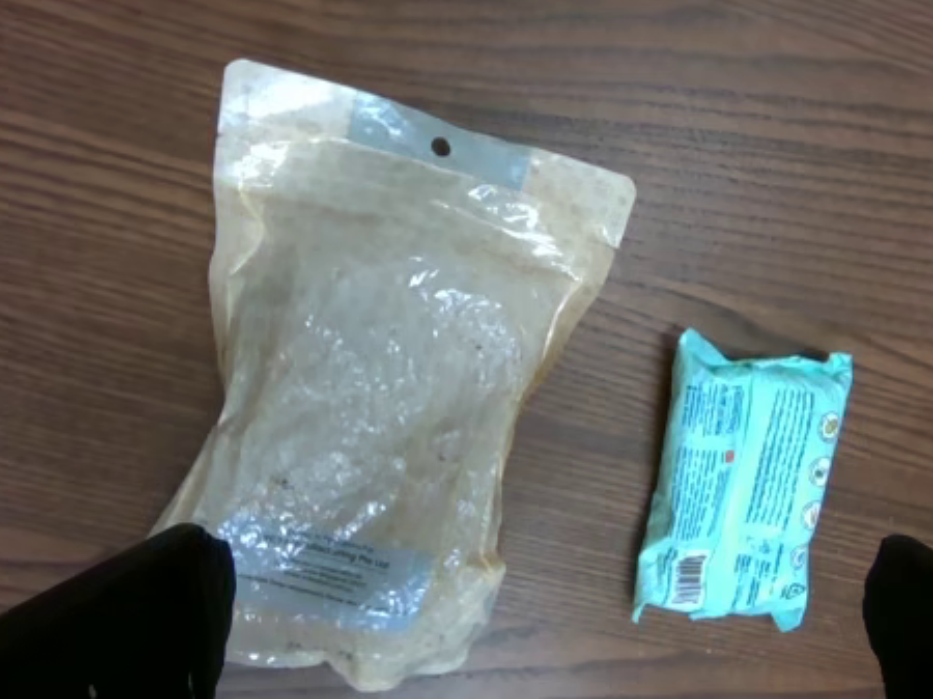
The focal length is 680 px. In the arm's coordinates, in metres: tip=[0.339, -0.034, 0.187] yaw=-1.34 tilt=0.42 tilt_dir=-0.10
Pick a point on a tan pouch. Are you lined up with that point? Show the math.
Tan pouch: at (421, 235)
Where the gripper would land: (477, 393)
Offset right in the picture ≈ -0.021 m
Offset up in the picture ≈ 0.059 m
Picture right, in the arm's axes = (cos(yaw), sin(yaw)) = (cos(-1.34), sin(-1.34)) = (0.229, -0.973)
Picture up, in the arm's axes = (-sin(yaw), cos(yaw)) = (0.973, 0.229)
Move = offset right × picture right + offset up × picture up = -0.021 × (0.229, -0.973) + 0.059 × (0.973, 0.229) = (0.053, 0.034) m
New position = tip + move = (0.339, -0.034) + (0.053, 0.034) = (0.392, 0.000) m
Length of the move = √(0.053² + 0.034²) = 0.063 m
Lined up (within 0.02 m)? 0.063 ≥ 0.02, so no
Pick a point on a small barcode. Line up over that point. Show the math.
Small barcode: at (689, 588)
Where the gripper would land: (477, 393)
Offset right in the picture ≈ 0.091 m
Offset up in the picture ≈ -0.088 m
Picture right, in the arm's axes = (cos(yaw), sin(yaw)) = (cos(-1.34), sin(-1.34)) = (0.229, -0.973)
Picture up, in the arm's axes = (-sin(yaw), cos(yaw)) = (0.973, 0.229)
Move = offset right × picture right + offset up × picture up = 0.091 × (0.229, -0.973) + (-0.088) × (0.973, 0.229) = (-0.065, -0.109) m
New position = tip + move = (0.339, -0.034) + (-0.065, -0.109) = (0.274, -0.143) m
Length of the move = √((-0.065)² + (-0.109)²) = 0.127 m
Lined up before the move (within 0.02 m)? 0.127 ≥ 0.02, so no
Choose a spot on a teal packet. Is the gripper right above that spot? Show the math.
Teal packet: at (757, 407)
Where the gripper would land: (477, 393)
Offset right in the picture ≈ 0.114 m
Offset up in the picture ≈ -0.008 m
Picture right, in the arm's axes = (cos(yaw), sin(yaw)) = (cos(-1.34), sin(-1.34)) = (0.229, -0.973)
Picture up, in the arm's axes = (-sin(yaw), cos(yaw)) = (0.973, 0.229)
Move = offset right × picture right + offset up × picture up = 0.114 × (0.229, -0.973) + (-0.008) × (0.973, 0.229) = (0.018, -0.113) m
New position = tip + move = (0.339, -0.034) + (0.018, -0.113) = (0.357, -0.147) m
Length of the move = √(0.018² + (-0.113)²) = 0.114 m
Lined up (within 0.02 m)? 0.114 ≥ 0.02, so no
